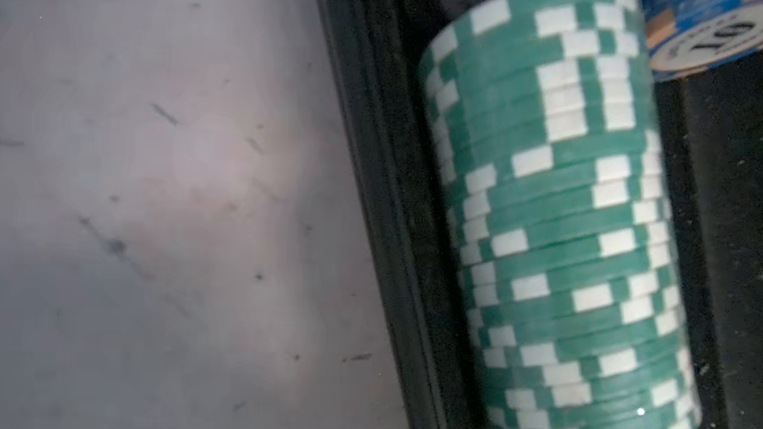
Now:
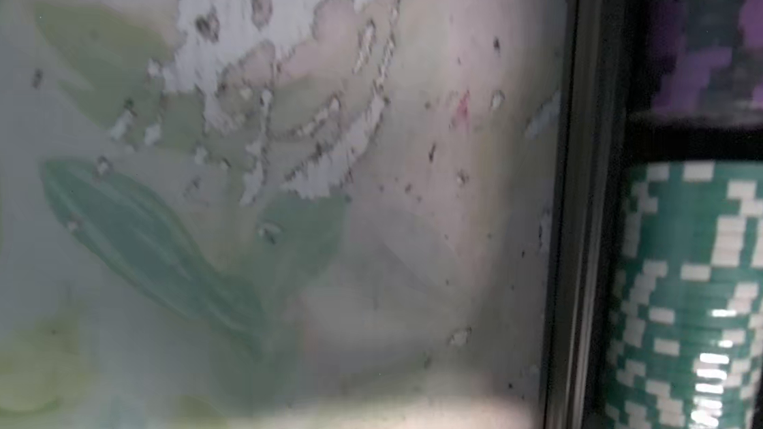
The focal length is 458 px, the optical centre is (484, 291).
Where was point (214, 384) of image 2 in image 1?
out of view
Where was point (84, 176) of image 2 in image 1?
out of view
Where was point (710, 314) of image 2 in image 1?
moved
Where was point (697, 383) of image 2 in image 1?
moved
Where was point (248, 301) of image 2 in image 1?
out of view
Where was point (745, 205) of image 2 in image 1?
moved
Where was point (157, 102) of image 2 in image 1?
out of view
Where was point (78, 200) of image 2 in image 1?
out of view
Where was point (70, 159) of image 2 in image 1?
out of view
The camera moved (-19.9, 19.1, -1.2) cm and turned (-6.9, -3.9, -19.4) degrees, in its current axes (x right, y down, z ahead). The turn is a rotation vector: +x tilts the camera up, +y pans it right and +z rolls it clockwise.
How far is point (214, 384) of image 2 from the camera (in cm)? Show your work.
Match in image 1: out of view, so can't triangulate
Depth by eye: about 13.3 cm
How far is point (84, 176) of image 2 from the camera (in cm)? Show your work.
Match in image 1: out of view, so can't triangulate
Depth by eye: about 11.6 cm
